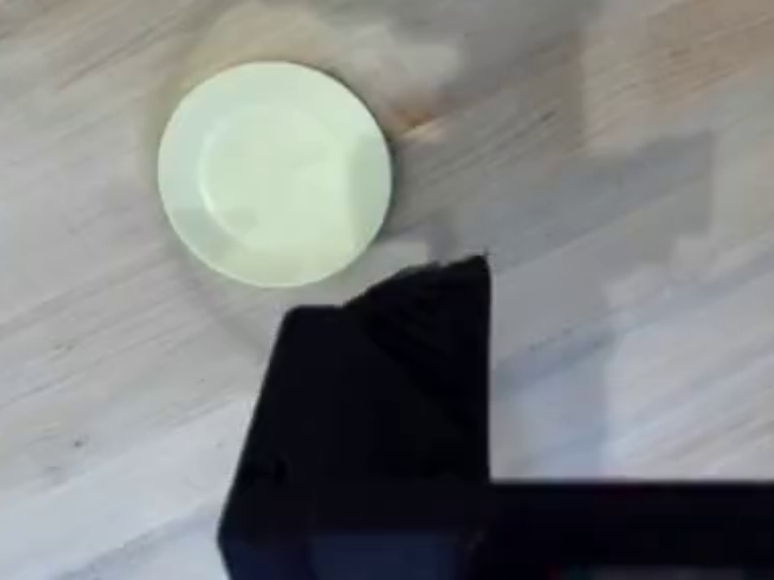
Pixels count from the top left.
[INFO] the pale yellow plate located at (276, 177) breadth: 11.7 cm.
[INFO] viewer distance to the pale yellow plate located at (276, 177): 37.7 cm.
